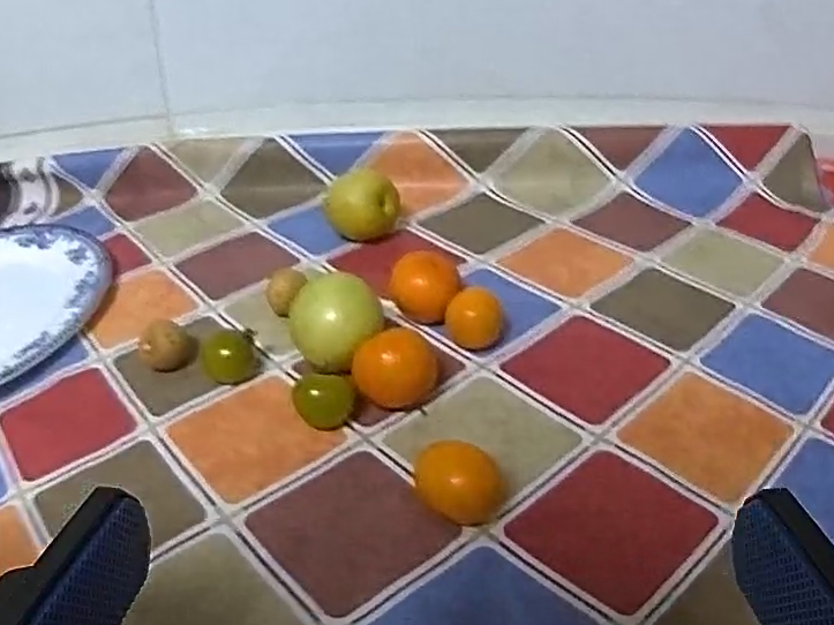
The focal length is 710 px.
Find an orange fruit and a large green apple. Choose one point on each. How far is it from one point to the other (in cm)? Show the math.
Orange fruit: pixel (459, 483), depth ≈ 27.3 cm
Large green apple: pixel (362, 202), depth ≈ 45.7 cm
Offset in the image plane ≈ 14.3 cm
Depth offset = 45.7 - 27.3 = 18.4 cm
Straight-line distance = √(offset in the image plane² + depth offset²) = √(14.3² + 18.4²) = 23.3 cm
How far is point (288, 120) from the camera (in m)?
0.55
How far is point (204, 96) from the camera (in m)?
0.54
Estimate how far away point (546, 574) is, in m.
0.26
